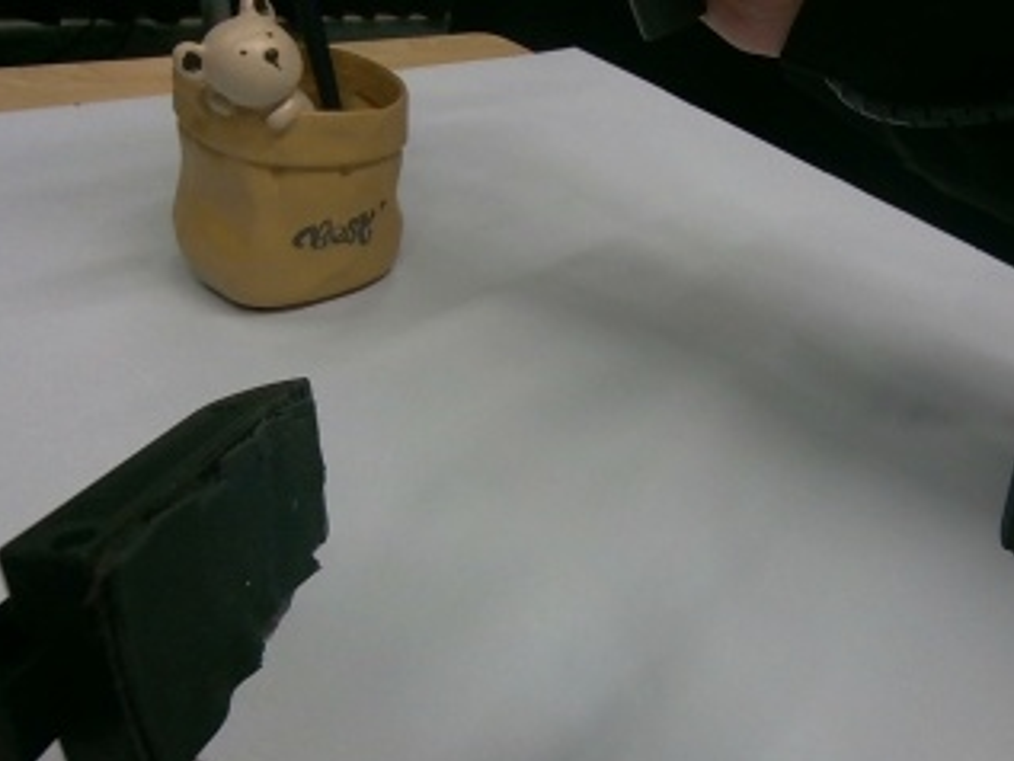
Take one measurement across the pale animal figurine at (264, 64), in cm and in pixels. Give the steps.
Actual size ≈ 3.3 cm
Edge pixels: (209, 103), (295, 43)
Size in pixels = √((295 − 209)² + (103 − 43)²) = 105 px
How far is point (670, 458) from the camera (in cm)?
25.6
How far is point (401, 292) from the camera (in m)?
0.290
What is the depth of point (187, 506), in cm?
6.3
